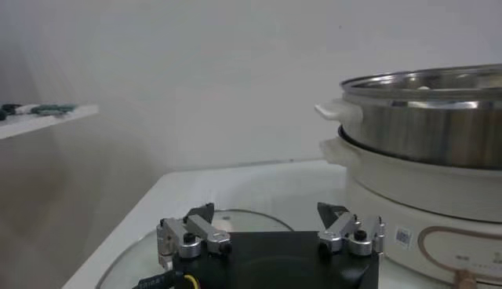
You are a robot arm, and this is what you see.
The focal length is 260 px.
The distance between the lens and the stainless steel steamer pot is 229 mm.
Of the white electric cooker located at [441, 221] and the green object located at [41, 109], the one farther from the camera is the green object.
